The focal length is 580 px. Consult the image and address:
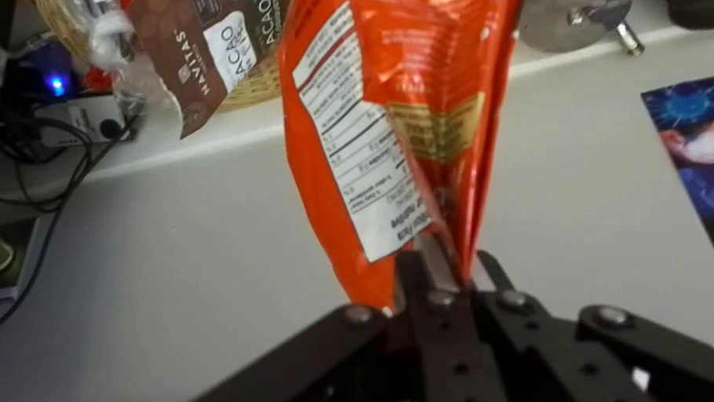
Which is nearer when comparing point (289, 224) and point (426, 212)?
point (426, 212)

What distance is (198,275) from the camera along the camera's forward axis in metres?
0.586

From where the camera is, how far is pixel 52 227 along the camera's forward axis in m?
0.671

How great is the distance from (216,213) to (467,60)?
0.504m

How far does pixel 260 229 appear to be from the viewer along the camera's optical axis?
59.9 cm

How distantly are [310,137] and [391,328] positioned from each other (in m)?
0.086

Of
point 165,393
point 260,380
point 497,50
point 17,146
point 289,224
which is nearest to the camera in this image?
point 260,380

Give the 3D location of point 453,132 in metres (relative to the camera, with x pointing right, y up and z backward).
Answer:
(0.026, 0.019, -0.160)

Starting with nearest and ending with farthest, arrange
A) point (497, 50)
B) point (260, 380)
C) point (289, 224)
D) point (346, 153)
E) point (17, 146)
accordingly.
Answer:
point (260, 380)
point (497, 50)
point (346, 153)
point (289, 224)
point (17, 146)

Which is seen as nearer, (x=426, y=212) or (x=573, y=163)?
(x=426, y=212)

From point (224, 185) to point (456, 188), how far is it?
0.519 metres

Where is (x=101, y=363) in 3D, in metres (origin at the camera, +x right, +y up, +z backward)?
(-0.252, -0.161, -0.556)

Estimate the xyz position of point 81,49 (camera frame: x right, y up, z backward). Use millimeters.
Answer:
(-280, 154, -579)

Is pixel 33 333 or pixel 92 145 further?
pixel 92 145

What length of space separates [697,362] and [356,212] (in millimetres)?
103

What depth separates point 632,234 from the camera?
1.627 feet

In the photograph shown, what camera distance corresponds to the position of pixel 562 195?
533 mm

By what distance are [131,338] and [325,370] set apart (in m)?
0.522

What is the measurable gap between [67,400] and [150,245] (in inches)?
6.84

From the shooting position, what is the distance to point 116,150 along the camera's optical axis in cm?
72.3

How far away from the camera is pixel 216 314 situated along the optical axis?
55.5 centimetres

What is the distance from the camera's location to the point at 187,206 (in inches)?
25.28

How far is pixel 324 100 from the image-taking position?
185 mm
